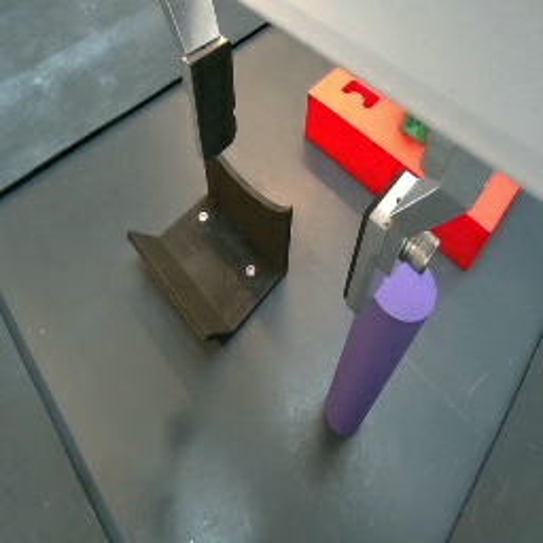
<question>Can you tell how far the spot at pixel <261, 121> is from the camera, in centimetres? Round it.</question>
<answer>45 cm.</answer>
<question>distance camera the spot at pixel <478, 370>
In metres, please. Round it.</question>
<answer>0.30 m.</answer>
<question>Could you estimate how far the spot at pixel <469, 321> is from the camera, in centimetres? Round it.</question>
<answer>32 cm.</answer>
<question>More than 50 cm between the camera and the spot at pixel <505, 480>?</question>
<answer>Nope.</answer>
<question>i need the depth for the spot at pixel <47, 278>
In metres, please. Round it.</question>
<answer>0.34 m.</answer>
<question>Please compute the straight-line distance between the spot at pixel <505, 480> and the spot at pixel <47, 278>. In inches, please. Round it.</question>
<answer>17 in.</answer>
